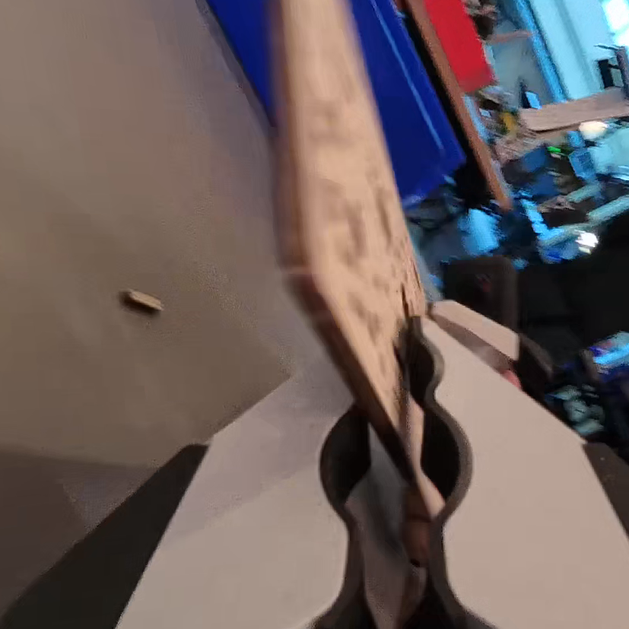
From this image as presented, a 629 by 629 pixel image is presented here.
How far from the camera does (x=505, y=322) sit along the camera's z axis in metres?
0.368

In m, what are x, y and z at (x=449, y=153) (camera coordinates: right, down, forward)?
(0.142, -0.159, 0.628)

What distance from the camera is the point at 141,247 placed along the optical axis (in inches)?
10.23

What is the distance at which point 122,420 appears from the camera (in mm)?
204

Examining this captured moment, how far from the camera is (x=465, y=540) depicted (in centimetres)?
7.4

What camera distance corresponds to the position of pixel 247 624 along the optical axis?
6.7 cm

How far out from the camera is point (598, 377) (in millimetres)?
3014

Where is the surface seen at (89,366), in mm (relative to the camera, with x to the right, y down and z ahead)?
(-68, 18, 203)

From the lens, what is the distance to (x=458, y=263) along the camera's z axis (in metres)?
0.384

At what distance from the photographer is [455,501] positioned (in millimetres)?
91

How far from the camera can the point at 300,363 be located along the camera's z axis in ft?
1.094
